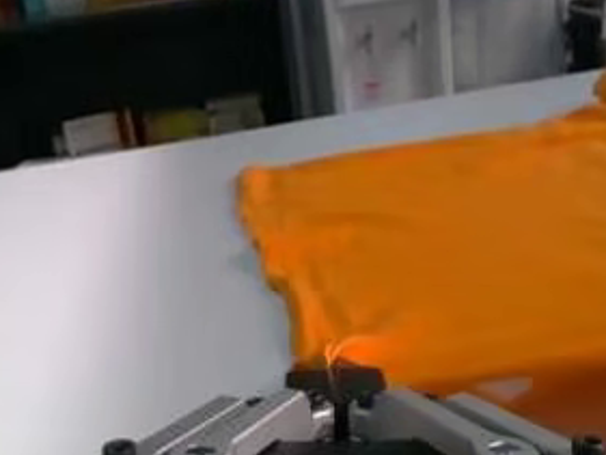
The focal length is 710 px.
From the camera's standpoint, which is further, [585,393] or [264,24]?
[264,24]

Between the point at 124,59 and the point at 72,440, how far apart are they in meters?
1.69

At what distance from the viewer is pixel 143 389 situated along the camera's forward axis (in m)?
0.35

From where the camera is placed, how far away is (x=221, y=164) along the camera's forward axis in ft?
2.08

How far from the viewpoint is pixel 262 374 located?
0.35 m

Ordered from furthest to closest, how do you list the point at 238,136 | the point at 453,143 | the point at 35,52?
the point at 35,52 > the point at 238,136 > the point at 453,143

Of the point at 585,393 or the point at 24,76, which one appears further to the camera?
the point at 24,76

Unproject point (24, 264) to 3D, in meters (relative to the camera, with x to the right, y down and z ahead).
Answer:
(-0.197, 0.026, 0.498)

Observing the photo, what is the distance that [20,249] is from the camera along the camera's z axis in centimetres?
52.3

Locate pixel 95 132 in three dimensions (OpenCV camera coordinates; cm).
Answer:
(-54.6, -25.0, 185.2)

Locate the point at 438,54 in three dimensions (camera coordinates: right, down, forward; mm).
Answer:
(321, -410, 1674)

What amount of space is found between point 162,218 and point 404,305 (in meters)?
0.23

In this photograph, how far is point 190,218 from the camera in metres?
0.53

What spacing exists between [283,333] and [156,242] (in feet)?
0.53

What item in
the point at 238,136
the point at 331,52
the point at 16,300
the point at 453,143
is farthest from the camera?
the point at 331,52

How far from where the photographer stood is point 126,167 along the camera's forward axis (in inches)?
26.07

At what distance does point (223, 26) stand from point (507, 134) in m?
1.43

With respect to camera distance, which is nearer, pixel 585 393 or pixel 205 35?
pixel 585 393

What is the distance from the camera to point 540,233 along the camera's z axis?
1.420 feet

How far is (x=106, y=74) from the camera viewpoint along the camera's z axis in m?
1.89

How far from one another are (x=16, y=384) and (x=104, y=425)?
6.9 centimetres

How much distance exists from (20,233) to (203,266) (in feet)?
0.60

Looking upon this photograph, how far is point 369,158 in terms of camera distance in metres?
0.58
